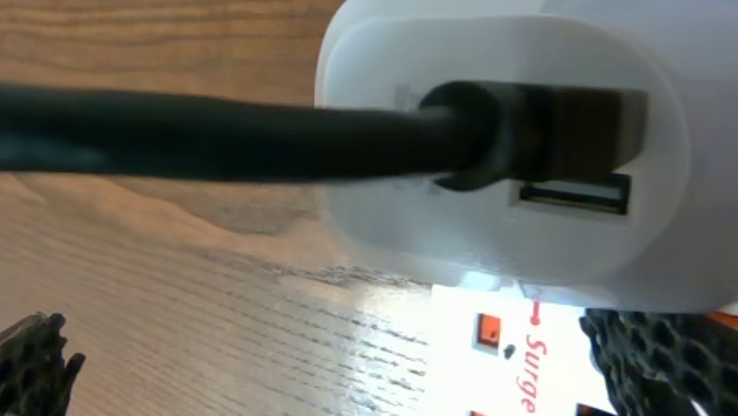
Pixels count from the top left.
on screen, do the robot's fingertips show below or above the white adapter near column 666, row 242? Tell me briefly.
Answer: The robot's fingertips appear below the white adapter near column 666, row 242 in the picture.
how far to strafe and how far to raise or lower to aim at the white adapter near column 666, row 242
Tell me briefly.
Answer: 4.4 cm to the right and 3.4 cm up should do it.
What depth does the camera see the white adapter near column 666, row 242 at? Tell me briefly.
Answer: Looks like 6.5 cm.
